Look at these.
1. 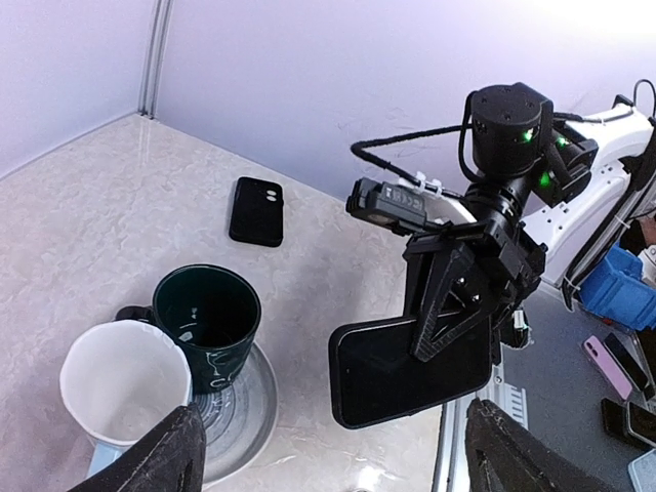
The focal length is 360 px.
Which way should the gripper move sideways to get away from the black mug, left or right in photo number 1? right
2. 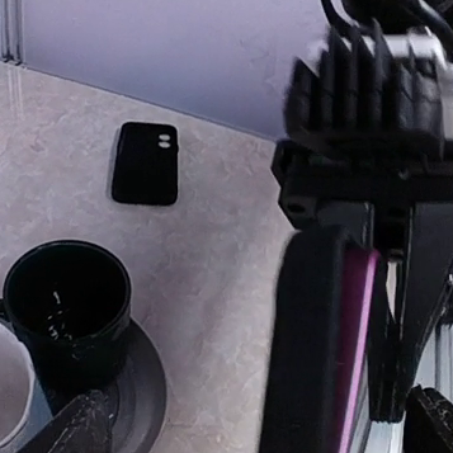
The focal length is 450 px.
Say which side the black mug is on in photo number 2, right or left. left
